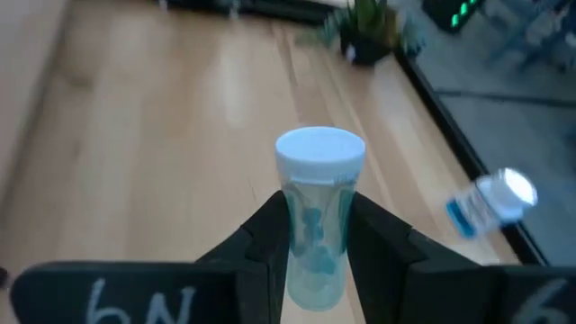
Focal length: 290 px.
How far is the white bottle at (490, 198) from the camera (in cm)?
30.6
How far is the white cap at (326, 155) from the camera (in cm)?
8.1
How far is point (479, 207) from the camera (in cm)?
32.3
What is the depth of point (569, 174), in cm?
217.3
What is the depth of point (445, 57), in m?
2.740
